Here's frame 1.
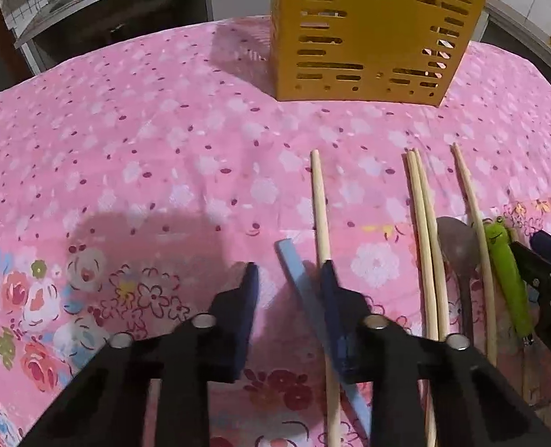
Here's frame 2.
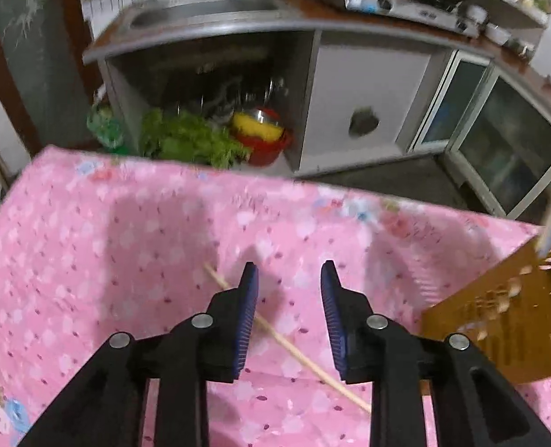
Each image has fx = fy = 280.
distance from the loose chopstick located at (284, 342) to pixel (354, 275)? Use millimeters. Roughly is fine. Approximately 78 mm.
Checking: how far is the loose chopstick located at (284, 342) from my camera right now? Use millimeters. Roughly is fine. Roughly 187 mm from the viewpoint.
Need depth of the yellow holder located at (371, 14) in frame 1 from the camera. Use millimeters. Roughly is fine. Somewhere near 130 mm.
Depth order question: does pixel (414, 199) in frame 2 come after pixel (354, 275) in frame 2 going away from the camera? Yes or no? Yes
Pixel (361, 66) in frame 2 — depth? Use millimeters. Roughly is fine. About 797 mm.
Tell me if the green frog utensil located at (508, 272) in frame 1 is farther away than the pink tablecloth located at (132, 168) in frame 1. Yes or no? No
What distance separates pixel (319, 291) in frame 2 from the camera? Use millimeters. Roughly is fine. About 209 mm from the camera.
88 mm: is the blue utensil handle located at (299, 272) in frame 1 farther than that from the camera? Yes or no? Yes
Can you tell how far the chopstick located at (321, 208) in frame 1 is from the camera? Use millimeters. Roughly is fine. Maybe 150 mm.
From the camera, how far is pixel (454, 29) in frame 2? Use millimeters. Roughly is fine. Roughly 695 mm from the viewpoint.
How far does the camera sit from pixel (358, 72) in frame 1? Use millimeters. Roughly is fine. Maybe 173 mm.
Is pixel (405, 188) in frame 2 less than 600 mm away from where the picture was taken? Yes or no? No
